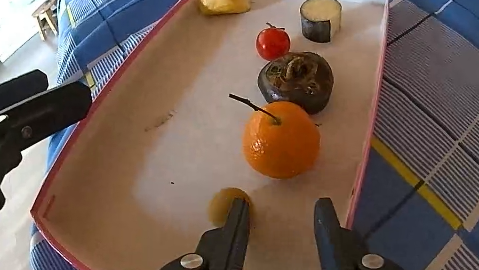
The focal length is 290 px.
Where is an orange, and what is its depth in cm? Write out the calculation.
Pixel: (283, 147)
Edges: (281, 101), (281, 178)
Size in pixels = 178 - 101 = 77 px
Actual size: about 4.0 cm
Depth = focal length * actual size / size in pixels = 290 * 4.0 / 77 = 15.1 cm
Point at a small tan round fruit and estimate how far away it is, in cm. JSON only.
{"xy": [220, 204], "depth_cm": 14.6}
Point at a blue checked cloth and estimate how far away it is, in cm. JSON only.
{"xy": [464, 183], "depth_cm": 15.4}
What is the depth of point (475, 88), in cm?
19.5
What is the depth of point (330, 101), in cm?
19.3
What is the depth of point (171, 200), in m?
0.164
